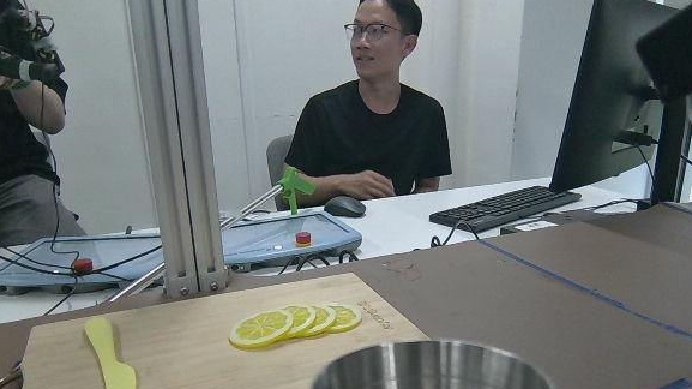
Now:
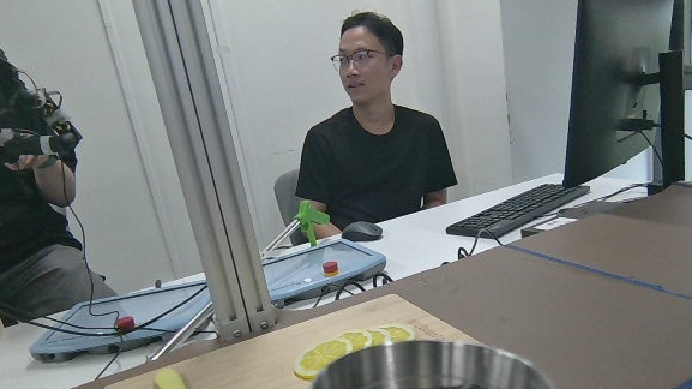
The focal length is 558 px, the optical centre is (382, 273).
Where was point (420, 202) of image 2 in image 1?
[411, 186]
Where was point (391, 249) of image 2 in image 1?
[370, 228]
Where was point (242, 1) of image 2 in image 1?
out of view
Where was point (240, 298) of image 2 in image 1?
[192, 255]
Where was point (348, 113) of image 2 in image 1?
[353, 86]
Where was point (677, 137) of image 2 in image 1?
[672, 157]
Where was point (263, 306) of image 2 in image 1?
[215, 267]
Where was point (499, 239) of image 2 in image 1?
[477, 234]
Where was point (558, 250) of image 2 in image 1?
[529, 253]
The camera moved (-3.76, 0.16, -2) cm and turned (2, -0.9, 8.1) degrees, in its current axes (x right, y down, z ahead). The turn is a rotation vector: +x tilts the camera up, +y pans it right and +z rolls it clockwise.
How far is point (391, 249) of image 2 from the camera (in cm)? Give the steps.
Same point in image 1: (370, 228)
Lens distortion: small
Corrected for the turn = (370, 228) rotated by (-2, 0.9, -8.1) degrees = (374, 249)
Disparity in x = 374 - 391 = -17 px
Pixels from centre = 374 - 382 = -8 px
Depth = (focal length * move right - pixels from centre * move ahead) / disparity = (558 * (-3.76) - (-8) * (-2)) / (-17) = (-2098.08 - 16) / (-17) = -2114.08 / (-17) = 124.4 cm
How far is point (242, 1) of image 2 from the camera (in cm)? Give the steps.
Same point in image 1: out of view, so can't triangulate
Depth: about 236.7 cm
